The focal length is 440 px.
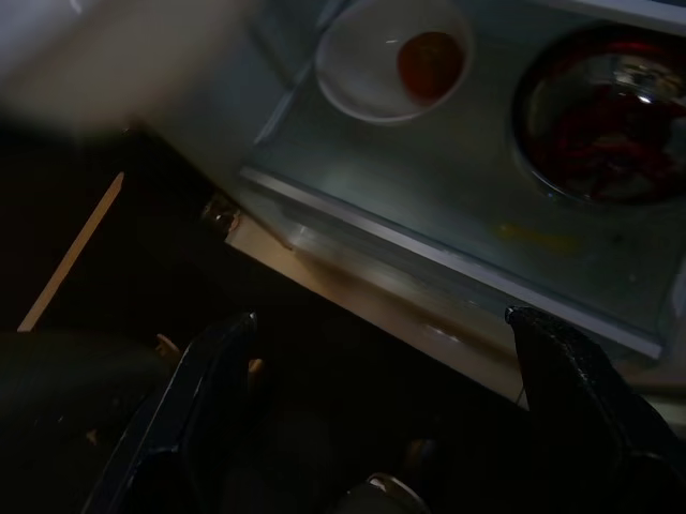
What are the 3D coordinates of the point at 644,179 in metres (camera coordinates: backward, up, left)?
(-0.418, 0.071, -0.293)

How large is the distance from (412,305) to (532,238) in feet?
0.921

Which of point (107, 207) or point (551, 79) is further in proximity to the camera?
point (107, 207)

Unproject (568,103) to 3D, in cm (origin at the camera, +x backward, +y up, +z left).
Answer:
(-46.5, 16.1, -24.3)

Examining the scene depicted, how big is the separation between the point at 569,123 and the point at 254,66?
1.218 feet

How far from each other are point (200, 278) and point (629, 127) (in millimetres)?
725

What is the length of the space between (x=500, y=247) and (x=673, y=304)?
162 mm

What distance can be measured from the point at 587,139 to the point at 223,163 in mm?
426

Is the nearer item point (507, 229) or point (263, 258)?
point (507, 229)

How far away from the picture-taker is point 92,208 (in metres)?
0.911

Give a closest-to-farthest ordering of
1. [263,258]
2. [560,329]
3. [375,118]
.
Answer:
[560,329], [375,118], [263,258]

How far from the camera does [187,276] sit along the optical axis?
0.852m

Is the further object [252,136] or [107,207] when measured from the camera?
[107,207]

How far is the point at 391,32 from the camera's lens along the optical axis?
0.551 meters

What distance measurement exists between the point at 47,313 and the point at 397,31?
857 mm

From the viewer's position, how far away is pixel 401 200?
52.6 cm

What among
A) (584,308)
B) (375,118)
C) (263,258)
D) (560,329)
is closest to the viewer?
(560,329)

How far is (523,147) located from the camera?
0.434 metres

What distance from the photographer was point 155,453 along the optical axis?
64mm

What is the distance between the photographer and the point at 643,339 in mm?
384

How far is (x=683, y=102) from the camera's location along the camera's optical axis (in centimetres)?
41.3

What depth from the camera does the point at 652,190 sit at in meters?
0.412

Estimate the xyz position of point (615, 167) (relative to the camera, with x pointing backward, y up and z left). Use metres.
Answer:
(-0.431, 0.085, -0.273)
